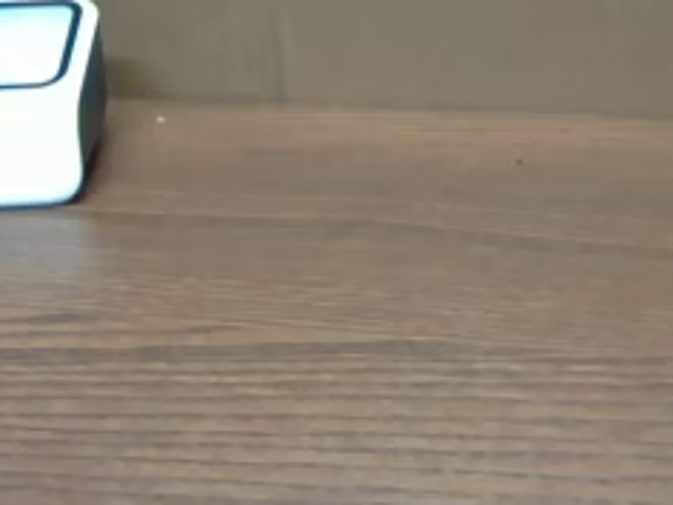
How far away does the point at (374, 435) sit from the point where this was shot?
Roughly 36.9 cm.
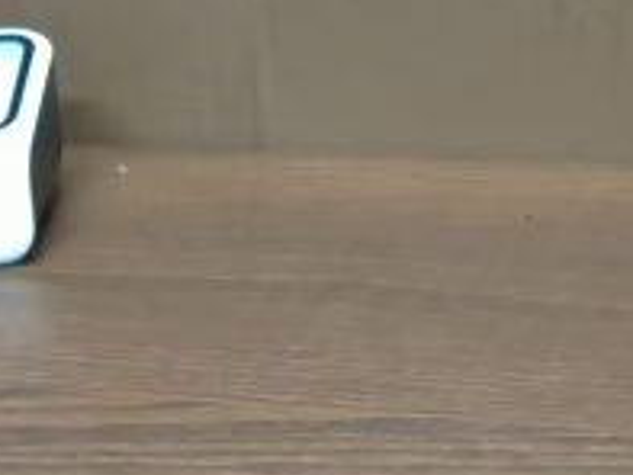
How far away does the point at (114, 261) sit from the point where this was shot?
Roughly 53.6 cm.
